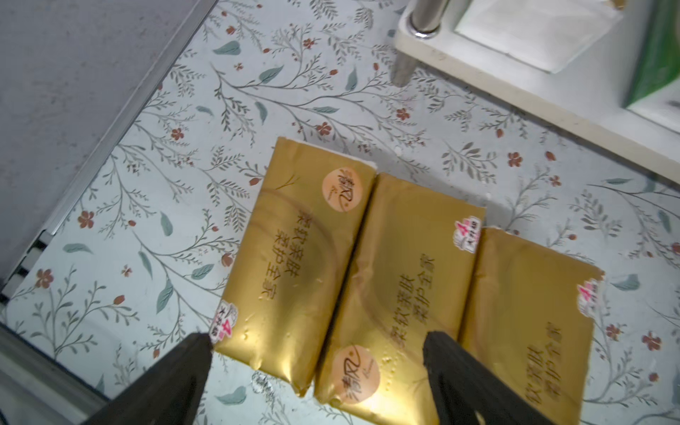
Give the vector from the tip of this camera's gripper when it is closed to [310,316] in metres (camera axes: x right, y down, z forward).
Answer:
(-0.009, 0.014, 0.060)

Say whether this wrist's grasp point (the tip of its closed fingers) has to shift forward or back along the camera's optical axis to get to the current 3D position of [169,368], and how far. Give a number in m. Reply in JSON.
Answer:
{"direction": "back", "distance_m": 0.025}

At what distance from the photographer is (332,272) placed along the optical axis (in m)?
0.161

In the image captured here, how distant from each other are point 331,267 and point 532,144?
0.861 ft

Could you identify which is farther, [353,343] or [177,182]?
[177,182]

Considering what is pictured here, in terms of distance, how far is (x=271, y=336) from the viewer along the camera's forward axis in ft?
0.493

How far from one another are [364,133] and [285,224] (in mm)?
149

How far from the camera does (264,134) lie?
0.262 metres

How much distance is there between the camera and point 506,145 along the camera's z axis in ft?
0.843

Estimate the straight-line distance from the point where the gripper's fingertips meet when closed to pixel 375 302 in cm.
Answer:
7.1

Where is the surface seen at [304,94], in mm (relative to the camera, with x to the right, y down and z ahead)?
(-22, -124, 271)

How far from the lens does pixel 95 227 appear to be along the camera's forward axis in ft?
0.795

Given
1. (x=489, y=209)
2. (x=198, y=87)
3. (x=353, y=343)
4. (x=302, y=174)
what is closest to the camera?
(x=353, y=343)

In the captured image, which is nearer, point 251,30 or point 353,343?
point 353,343

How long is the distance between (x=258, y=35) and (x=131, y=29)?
15.4 centimetres

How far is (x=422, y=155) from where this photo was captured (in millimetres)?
256

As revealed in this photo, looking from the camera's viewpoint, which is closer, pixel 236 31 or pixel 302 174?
pixel 302 174

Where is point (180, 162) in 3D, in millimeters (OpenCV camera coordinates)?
(-154, -48, 256)

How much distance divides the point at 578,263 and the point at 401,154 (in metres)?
0.159

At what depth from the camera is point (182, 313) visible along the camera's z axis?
0.227 metres

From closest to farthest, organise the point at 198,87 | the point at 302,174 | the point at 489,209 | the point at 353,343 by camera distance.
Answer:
1. the point at 353,343
2. the point at 302,174
3. the point at 489,209
4. the point at 198,87

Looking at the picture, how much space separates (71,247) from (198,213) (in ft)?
0.423

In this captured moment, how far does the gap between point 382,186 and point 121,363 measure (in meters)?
0.276

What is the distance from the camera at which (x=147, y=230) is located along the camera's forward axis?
0.242 meters

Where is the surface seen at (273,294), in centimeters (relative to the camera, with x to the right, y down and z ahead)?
(-3.3, 5.1, 15.5)

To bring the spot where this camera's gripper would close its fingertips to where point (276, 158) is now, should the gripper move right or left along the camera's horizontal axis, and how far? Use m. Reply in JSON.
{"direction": "left", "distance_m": 0.036}

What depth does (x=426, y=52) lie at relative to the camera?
0.212 m
